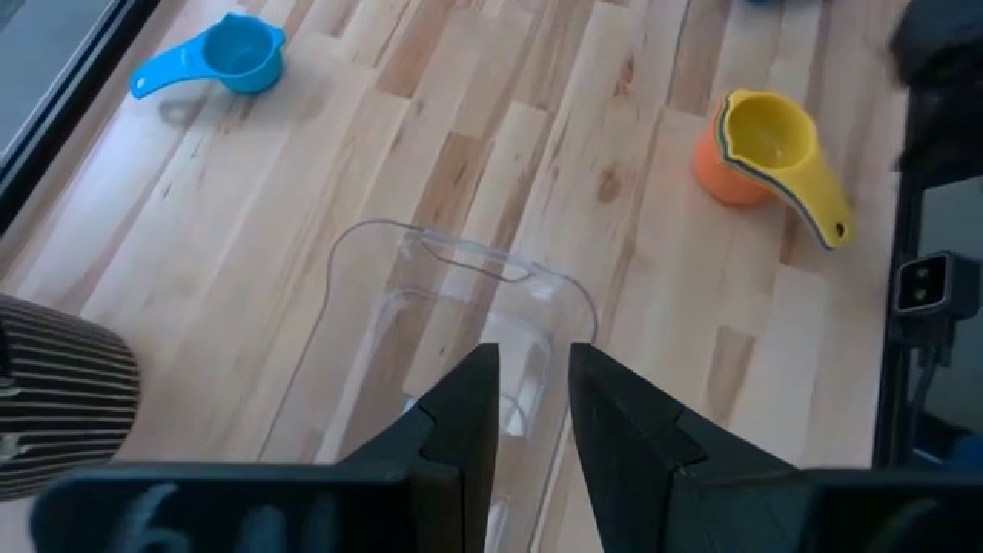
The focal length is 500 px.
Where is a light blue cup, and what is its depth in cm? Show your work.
Pixel: (231, 54)
Opposite edges: (154, 56), (280, 53)
Span in the image = √((280 - 154)² + (56 - 53)²) = 126 px
Actual span ≈ 10.8 cm
Distance = focal length × actual span / span in the image = 500 × 10.8 / 126 = 42.9 cm
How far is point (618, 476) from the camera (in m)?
0.076
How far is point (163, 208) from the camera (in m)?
0.424
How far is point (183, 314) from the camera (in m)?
0.399
